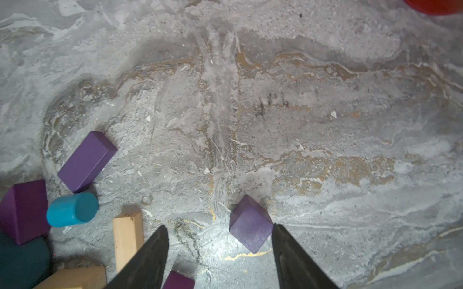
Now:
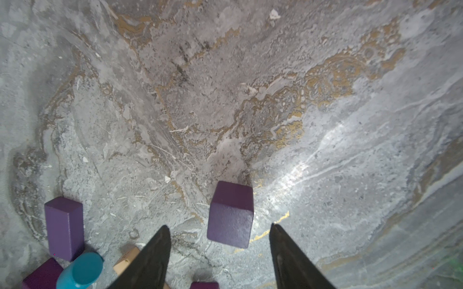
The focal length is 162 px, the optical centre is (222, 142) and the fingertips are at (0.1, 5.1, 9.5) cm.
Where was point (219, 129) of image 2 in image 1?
[266, 158]
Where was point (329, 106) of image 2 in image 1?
[342, 185]
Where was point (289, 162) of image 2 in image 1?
[302, 208]
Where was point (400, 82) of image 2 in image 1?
[385, 194]
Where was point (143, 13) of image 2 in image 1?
[258, 61]
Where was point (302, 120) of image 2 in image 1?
[322, 184]
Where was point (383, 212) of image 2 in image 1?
[347, 277]
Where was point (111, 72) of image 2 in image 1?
[214, 77]
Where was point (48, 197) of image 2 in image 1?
[89, 127]
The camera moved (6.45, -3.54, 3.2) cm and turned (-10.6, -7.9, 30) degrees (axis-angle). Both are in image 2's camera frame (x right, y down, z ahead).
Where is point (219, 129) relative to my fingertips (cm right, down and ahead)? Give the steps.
In image 1: (266, 158)
Lens distortion: small
With the camera's turn undone = (266, 158) rotated by (10.6, 7.9, -30) degrees = (285, 98)
Shift in x = 285 - 219 = 66 px
Pixels from centre = 285 - 222 = 63 px
Depth = (focal length * move right - pixels from centre * move ahead) / shift = (162 * 6.45 - 63 * 3.2) / 66 = (1044.9 - 201.6) / 66 = 843.3 / 66 = 12.8 cm
Right of the camera = (x - centre x) * depth / focal length = (219 - 222) * 12.8 / 162 = -0.2 cm
Down from the camera = (y - centre y) * depth / focal length = (129 - 142) * 12.8 / 162 = -1.0 cm
Offset = (right, down, depth) - fingertips = (-0.2, -1.0, 12.8) - (0.1, 5.1, 9.5) = (-0.3, -6.1, 3.3) cm
Between the fingers? no
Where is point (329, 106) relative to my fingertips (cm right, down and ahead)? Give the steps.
In image 1: (342, 185)
Lens distortion: small
With the camera's turn undone = (342, 185) rotated by (10.6, 7.9, -30) degrees = (379, 79)
Shift in x = 379 - 329 = 50 px
Pixels from centre = 379 - 222 = 157 px
Depth = (focal length * move right - pixels from centre * move ahead) / shift = (162 * 6.45 - 157 * 3.2) / 50 = (1044.9 - 502.4) / 50 = 542.5 / 50 = 10.8 cm
Right of the camera: about 7.2 cm
Down from the camera: about -2.2 cm
Offset = (right, down, depth) - fingertips = (7.2, -2.2, 10.8) - (0.1, 5.1, 9.5) = (7.1, -7.3, 1.3) cm
Between the fingers? no
